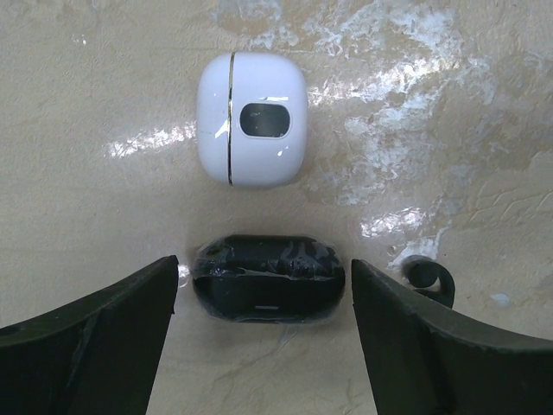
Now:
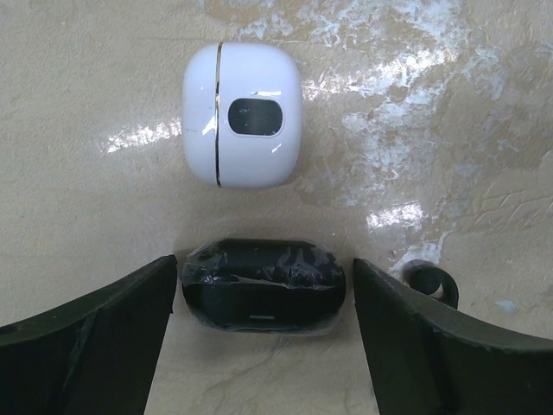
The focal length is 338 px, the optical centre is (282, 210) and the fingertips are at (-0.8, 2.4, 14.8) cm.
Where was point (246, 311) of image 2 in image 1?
[252, 302]
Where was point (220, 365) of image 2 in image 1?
[229, 355]
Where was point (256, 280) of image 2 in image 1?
[261, 272]
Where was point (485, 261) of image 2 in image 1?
[479, 256]
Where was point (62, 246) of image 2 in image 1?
[81, 242]
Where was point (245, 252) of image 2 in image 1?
[251, 247]
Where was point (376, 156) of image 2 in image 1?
[376, 157]
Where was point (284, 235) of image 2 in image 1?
[288, 231]
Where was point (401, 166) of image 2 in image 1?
[399, 166]
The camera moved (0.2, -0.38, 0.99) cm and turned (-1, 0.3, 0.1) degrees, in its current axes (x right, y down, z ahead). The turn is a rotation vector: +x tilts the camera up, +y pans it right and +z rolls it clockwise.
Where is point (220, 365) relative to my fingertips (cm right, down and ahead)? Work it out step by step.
Match in image 1: (229, 355)
Lens distortion: small
With the camera's turn undone = (229, 355) rotated by (1, -0.3, -0.1) degrees = (228, 348)
Parallax in y = 348 - 365 = -17 px
Pixels from centre = 348 - 210 = 138 px
Depth = (focal length * move down - pixels from centre * move ahead) / parallax = (338 * (-0.38) - 138 * 0.99) / (-17) = (-128.44 - 136.62) / (-17) = -265.06 / (-17) = 15.6 cm
Right of the camera = (x - centre x) * depth / focal length = (220 - 282) * 15.6 / 338 = -2.9 cm
Down from the camera = (y - centre y) * depth / focal length = (365 - 210) * 15.6 / 338 = 7.2 cm
Offset = (right, down, depth) - fingertips = (-2.9, 7.2, 15.6) - (-0.8, 2.4, 14.8) = (-2.1, 4.8, 0.8) cm
Between the fingers? no
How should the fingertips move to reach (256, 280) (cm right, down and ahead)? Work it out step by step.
Match in image 1: (261, 272)
Lens distortion: small
With the camera's turn undone = (261, 272) rotated by (1, -0.3, -0.1) degrees = (259, 266)
Parallax in y = 266 - 280 = -14 px
Pixels from centre = 266 - 210 = 56 px
Depth = (focal length * move down - pixels from centre * move ahead) / parallax = (338 * (-0.38) - 56 * 0.99) / (-14) = (-128.44 - 55.44) / (-14) = -183.88 / (-14) = 13.1 cm
Right of the camera = (x - centre x) * depth / focal length = (256 - 282) * 13.1 / 338 = -1.0 cm
Down from the camera = (y - centre y) * depth / focal length = (280 - 210) * 13.1 / 338 = 2.7 cm
Offset = (right, down, depth) - fingertips = (-1.0, 2.7, 13.1) - (-0.8, 2.4, 14.8) = (-0.2, 0.3, -1.7) cm
Between the fingers? maybe
